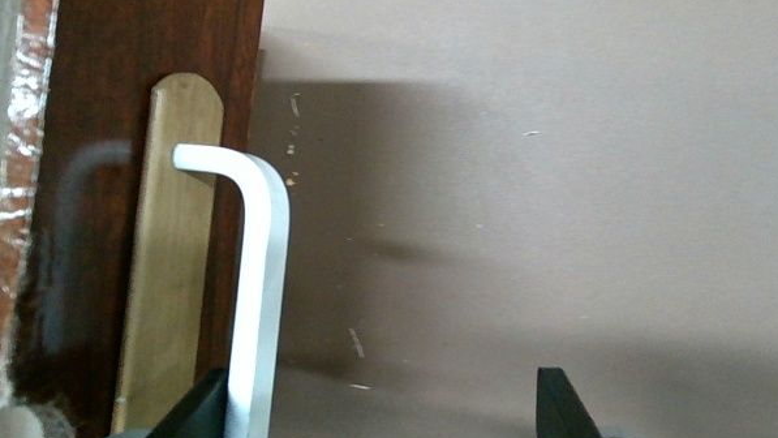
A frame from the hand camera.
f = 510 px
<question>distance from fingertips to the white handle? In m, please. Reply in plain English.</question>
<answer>The gap from the gripper tips to the white handle is around 0.079 m.</answer>
